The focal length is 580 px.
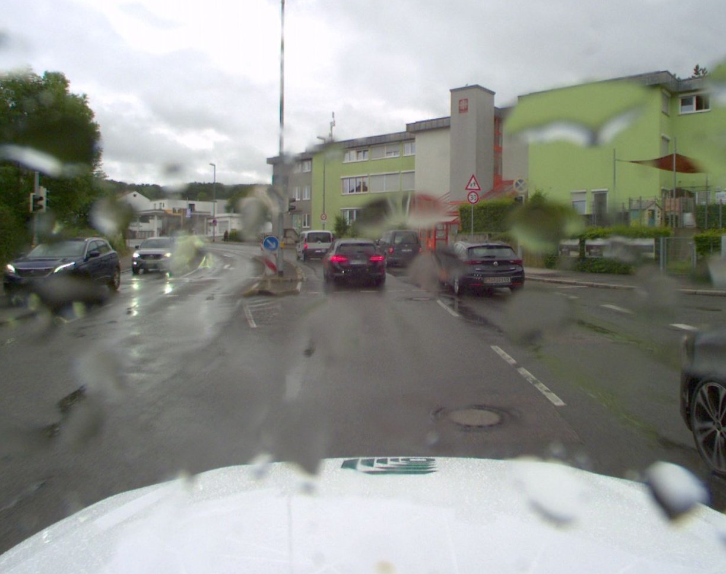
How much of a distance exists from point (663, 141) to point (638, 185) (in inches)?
116

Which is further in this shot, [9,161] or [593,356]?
[9,161]

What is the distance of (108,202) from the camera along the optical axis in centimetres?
4584

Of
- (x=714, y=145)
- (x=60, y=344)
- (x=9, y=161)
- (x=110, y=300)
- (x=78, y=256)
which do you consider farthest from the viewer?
(x=714, y=145)

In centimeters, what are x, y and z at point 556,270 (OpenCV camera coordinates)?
(743, -64, 2175)

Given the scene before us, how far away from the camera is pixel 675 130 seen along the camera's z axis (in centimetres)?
3546

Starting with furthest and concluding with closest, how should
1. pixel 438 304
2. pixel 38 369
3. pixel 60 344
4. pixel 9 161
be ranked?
1. pixel 9 161
2. pixel 438 304
3. pixel 60 344
4. pixel 38 369

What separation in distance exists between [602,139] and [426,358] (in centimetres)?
3331

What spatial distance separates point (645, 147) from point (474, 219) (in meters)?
12.0

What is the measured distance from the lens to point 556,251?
23483 mm

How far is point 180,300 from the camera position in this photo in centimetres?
1445

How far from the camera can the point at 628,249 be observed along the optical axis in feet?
66.1

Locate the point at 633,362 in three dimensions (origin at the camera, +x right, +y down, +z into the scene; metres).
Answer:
(3.33, 0.89, 7.03)

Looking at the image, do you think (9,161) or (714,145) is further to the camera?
(714,145)

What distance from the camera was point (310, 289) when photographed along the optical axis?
17.3 m

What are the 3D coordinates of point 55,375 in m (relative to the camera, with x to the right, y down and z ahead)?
(-3.48, 0.97, 6.78)

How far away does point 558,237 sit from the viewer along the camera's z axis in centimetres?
2334

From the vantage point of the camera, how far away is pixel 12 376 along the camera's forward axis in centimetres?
670

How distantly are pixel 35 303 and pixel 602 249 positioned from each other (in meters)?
18.3

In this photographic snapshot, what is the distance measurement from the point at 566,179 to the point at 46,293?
32.4 metres

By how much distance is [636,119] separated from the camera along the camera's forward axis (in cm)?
3452

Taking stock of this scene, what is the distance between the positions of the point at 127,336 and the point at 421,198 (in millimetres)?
41761

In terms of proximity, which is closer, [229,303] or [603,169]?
[229,303]
